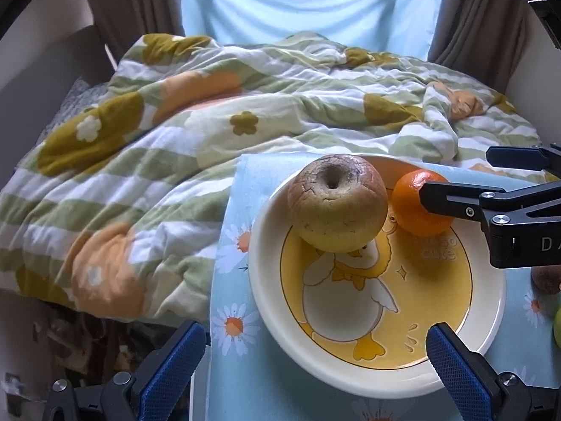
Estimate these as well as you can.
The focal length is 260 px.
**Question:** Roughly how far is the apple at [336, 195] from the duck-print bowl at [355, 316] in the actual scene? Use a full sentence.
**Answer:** Going straight from the apple at [336, 195] to the duck-print bowl at [355, 316] covers 8.6 cm.

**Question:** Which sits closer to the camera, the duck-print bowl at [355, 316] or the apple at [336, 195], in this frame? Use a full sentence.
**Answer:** Measured from the camera, the closer of the duck-print bowl at [355, 316] and the apple at [336, 195] is the apple.

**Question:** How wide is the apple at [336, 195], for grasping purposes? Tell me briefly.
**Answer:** Width-wise, the apple at [336, 195] comes in at 6.6 cm.

